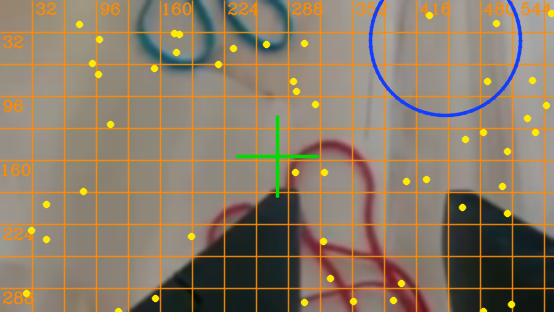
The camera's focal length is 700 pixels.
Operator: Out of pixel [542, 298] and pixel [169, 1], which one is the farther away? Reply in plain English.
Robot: Depth comparison of pixel [542, 298] and pixel [169, 1]: the farther is pixel [169, 1].
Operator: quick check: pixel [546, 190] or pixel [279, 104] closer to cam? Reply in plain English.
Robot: Of pixel [546, 190] and pixel [279, 104], nearest the camera position is pixel [279, 104].
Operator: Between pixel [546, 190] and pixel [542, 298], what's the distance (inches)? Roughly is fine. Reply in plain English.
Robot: Pixel [542, 298] lies at a distance from pixel [546, 190] of about 11 in.
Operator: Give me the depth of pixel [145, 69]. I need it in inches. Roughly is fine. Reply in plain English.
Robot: In this image, the depth of pixel [145, 69] is roughly 10 in.
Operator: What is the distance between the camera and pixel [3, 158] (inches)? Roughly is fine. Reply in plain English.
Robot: Pixel [3, 158] has a depth from the camera of 9 in.
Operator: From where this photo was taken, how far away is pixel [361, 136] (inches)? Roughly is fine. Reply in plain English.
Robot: Pixel [361, 136] has a depth from the camera of 11 in.
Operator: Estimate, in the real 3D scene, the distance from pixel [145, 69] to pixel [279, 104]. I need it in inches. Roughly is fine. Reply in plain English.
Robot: Measured point to point, pixel [145, 69] and pixel [279, 104] are 2 in apart.
